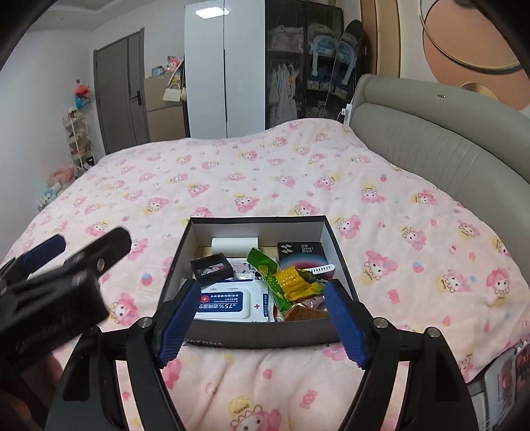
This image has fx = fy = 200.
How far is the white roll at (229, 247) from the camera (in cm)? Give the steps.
Actual span: about 9.9 cm
Endpoints: (211, 247), (257, 247)
Span in pixels = 257 - 211 = 46 px
Depth = focal length * actual span / span in pixels = 200 * 9.9 / 46 = 43.0 cm
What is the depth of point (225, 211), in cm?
60.6
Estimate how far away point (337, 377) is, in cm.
23.6
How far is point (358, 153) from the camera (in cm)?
75.3
